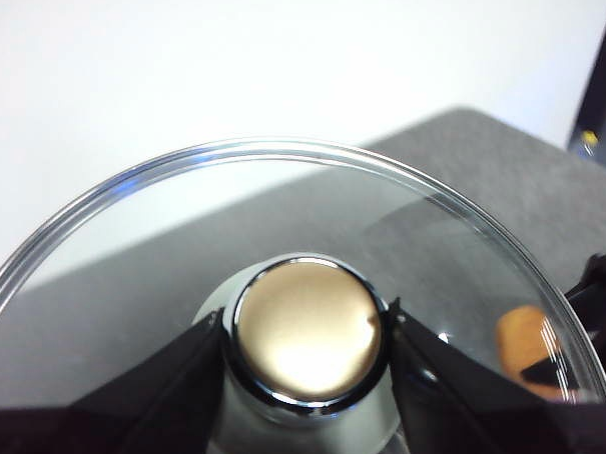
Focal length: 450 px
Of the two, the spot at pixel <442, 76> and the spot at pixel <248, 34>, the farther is the spot at pixel <442, 76>.
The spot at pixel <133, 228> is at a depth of 82.9 centimeters.
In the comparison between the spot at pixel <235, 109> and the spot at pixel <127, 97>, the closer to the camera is the spot at pixel <127, 97>.
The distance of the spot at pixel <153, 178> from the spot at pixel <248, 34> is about 61.3 centimeters.
